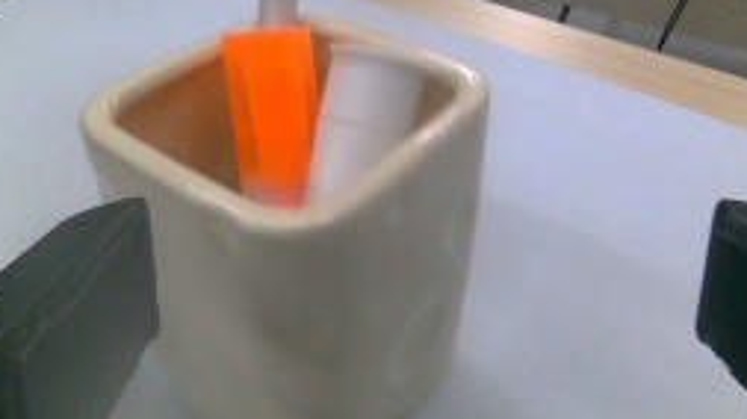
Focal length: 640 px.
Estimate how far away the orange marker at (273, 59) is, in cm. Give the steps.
Physical size ≈ 2.3 cm
Edges: (222, 64), (313, 56)
Apparent size = √((313 - 222)² + (64 - 56)²) = 91 px
Distance = focal length · physical size / apparent size = 640 · 2.3 / 91 = 16.2 cm
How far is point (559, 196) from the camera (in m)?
0.295
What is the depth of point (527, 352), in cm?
22.8
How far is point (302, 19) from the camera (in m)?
0.190
